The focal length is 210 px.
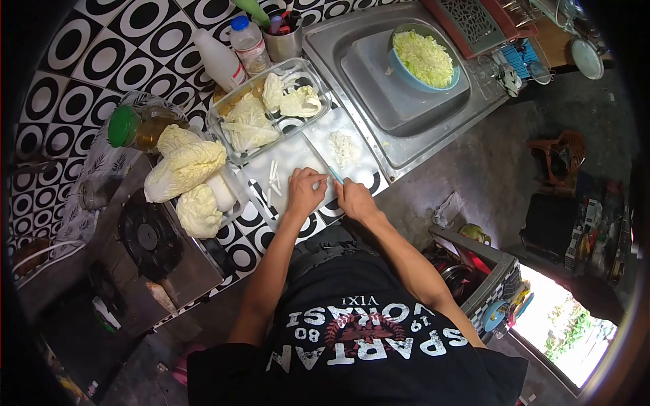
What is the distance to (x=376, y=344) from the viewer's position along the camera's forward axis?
20.8 centimetres

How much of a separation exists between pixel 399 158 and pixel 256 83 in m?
0.427

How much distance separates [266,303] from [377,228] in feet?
0.875

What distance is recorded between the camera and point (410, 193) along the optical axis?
141.6 centimetres

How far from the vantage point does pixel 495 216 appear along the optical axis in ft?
5.004

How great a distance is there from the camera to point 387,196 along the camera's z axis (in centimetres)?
142.2

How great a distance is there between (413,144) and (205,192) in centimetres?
53.4

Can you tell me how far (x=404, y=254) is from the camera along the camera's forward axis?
38.3 centimetres

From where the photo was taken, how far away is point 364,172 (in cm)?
53.5

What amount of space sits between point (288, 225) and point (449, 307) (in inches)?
14.18

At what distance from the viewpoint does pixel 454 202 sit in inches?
57.20

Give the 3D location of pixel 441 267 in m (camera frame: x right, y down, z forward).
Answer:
(0.869, 0.480, 1.347)

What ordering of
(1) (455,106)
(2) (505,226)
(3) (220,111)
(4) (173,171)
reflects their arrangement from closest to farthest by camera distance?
(4) (173,171)
(3) (220,111)
(1) (455,106)
(2) (505,226)

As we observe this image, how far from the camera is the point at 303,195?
0.454 metres

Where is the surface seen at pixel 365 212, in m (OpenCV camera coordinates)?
(0.083, 0.018, 0.435)

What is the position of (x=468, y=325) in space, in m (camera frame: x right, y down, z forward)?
(0.242, 0.207, 0.248)

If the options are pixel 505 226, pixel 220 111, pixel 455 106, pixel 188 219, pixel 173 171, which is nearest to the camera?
pixel 173 171

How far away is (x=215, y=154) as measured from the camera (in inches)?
12.91

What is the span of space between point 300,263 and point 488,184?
6.050 feet

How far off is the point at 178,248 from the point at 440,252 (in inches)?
61.02

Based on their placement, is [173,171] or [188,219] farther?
[188,219]

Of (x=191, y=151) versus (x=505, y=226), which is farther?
(x=505, y=226)

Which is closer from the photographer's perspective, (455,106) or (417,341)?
(417,341)
